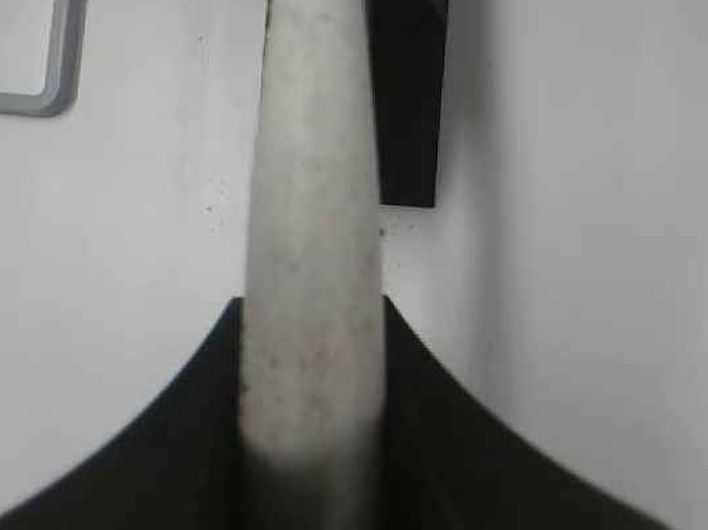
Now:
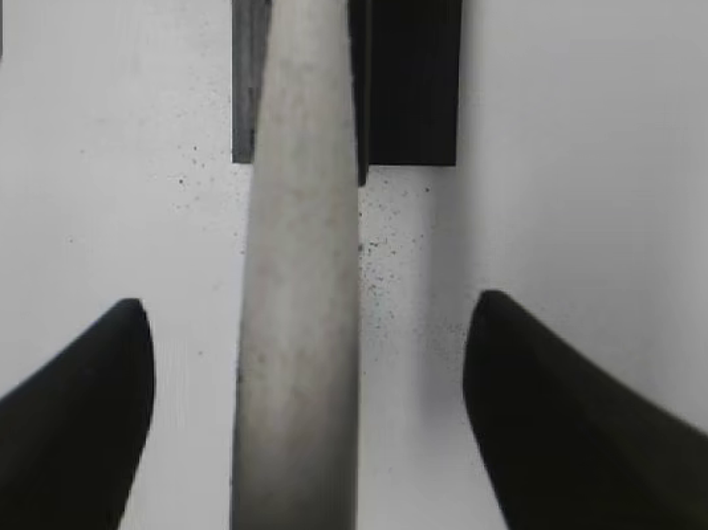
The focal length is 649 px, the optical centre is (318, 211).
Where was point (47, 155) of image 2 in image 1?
[102, 181]
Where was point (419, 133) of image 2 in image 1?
[406, 179]
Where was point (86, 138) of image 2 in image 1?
[136, 169]
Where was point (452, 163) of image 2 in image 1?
[432, 206]
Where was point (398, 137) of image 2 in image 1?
[389, 181]
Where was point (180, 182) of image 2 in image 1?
[209, 209]
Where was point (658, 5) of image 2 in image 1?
[599, 90]
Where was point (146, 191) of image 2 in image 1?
[180, 214]
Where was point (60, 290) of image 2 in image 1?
[100, 294]
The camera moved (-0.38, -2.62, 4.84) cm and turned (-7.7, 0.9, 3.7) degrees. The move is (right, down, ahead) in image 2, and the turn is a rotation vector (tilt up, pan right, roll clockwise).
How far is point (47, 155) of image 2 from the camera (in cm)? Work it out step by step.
Match in image 1: (102, 181)
Lens distortion: small
With the camera's turn undone = (102, 181) rotated by (7.7, -0.9, -3.7) degrees = (83, 107)
Shift in y = 107 - 155 = -48 px
Pixels from centre = 107 - 211 = -104 px
Depth = (focal length × move down - pixels from centre × move ahead) / shift = (649 × (-2.62) - (-104) × 4.84) / (-48) = (-1700.38 - (-503.36)) / (-48) = -1197.02 / (-48) = 24.9 cm
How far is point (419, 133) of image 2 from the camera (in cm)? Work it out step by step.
Match in image 1: (406, 179)
Lens distortion: small
With the camera's turn undone = (406, 179) rotated by (7.7, -0.9, -3.7) degrees = (392, 85)
Shift in y = 85 - 133 = -48 px
Pixels from centre = 85 - 211 = -126 px
Depth = (focal length × move down - pixels from centre × move ahead) / shift = (649 × (-2.62) - (-126) × 4.84) / (-48) = (-1700.38 - (-609.84)) / (-48) = -1090.54 / (-48) = 22.7 cm
